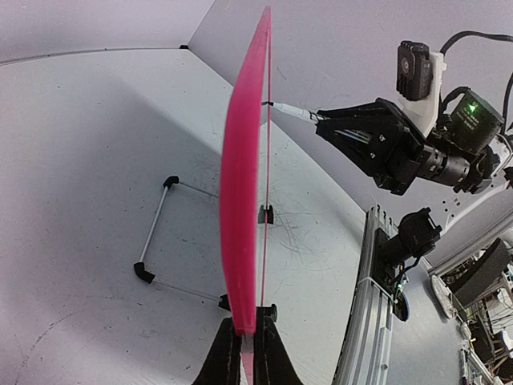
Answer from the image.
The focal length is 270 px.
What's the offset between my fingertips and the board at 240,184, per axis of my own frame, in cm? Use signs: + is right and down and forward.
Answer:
(-0.2, -6.5, -1.6)
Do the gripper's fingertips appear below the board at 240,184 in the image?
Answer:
yes
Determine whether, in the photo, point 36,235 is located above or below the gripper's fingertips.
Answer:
above
